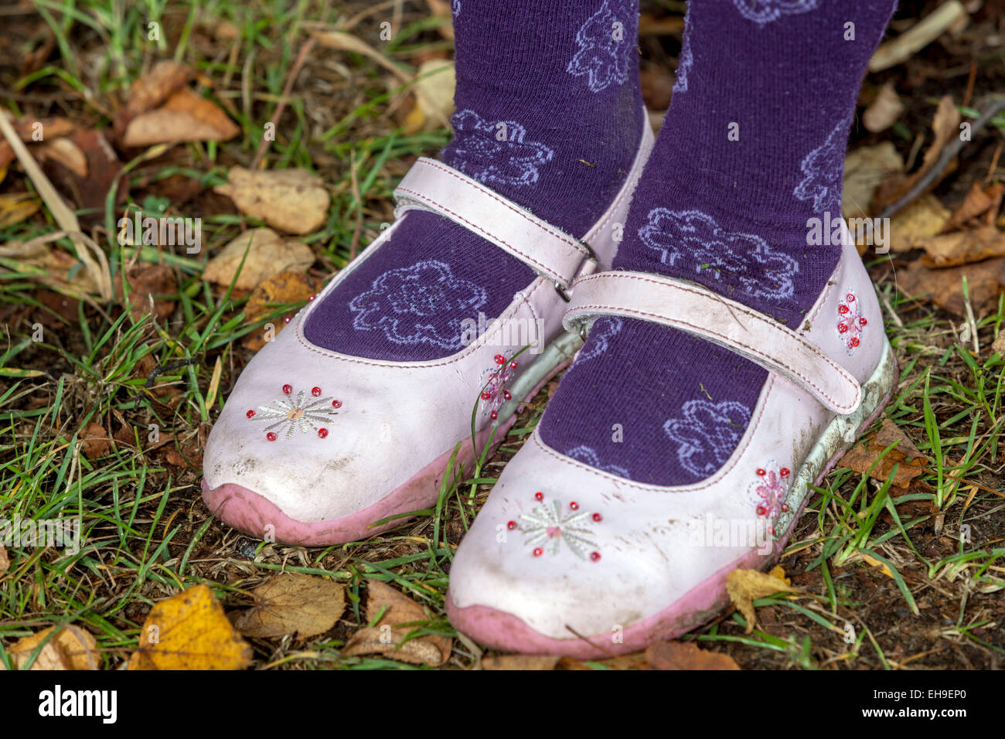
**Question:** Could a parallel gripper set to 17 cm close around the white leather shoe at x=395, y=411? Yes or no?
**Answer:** Yes.

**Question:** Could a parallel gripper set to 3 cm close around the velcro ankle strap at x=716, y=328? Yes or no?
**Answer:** Yes.

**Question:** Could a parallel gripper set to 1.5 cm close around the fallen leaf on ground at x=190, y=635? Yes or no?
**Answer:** No.

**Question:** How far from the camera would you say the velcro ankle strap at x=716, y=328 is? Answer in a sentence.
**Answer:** The image puts the velcro ankle strap at x=716, y=328 at a depth of 40.0 cm.

